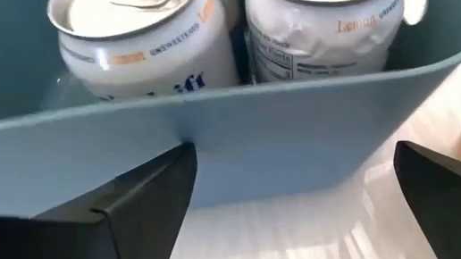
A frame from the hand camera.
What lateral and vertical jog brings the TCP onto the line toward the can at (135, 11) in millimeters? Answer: left: 62 / up: 52
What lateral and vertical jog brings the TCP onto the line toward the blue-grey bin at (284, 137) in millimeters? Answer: left: 5 / up: 6
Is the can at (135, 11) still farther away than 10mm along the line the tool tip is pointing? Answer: yes
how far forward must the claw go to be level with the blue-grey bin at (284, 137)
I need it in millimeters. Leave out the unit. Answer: 6
